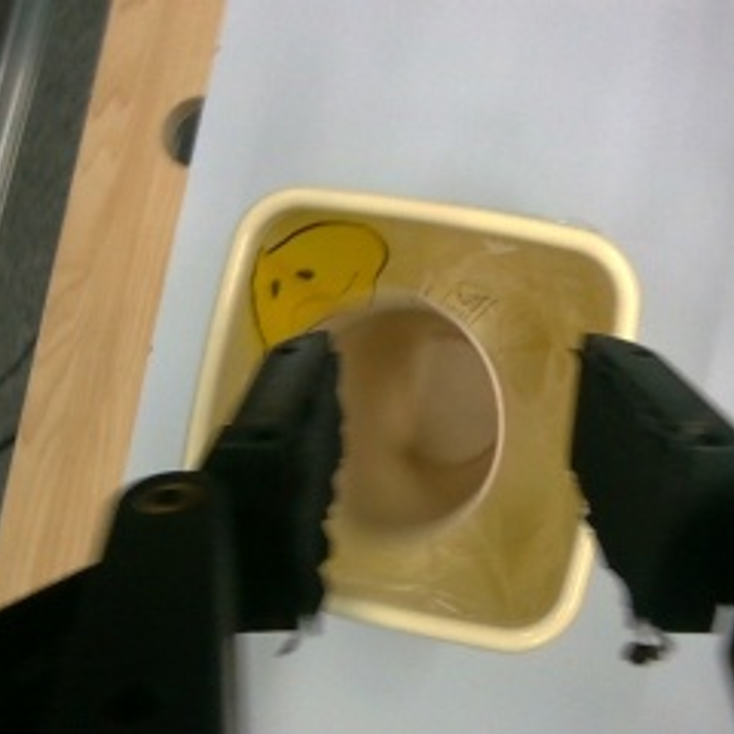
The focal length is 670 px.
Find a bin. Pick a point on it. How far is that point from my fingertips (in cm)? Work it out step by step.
Where the fingertips would meet: at (451, 411), depth: about 11.4 cm
Bin: at (600, 282), depth: about 24.9 cm
Forward = object depth - fingertip depth = 24.9 - 11.4 = 13.5 cm
Right of the fingertips: about 6.8 cm
Down from the fingertips: about -3.9 cm
Distance = sqrt(forward^2 + right^2 + down^2) = sqrt(13.5^2 + 6.8^2 + (-3.9)^2) = 15.6 cm
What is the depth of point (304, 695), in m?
0.40
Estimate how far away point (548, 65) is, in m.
0.40
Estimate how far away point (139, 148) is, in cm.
46.4
